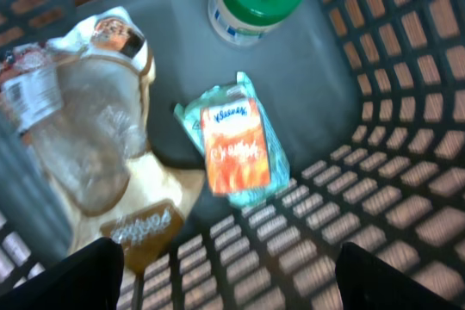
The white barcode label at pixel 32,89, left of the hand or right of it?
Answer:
left
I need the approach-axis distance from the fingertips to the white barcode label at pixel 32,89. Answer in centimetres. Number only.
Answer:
15
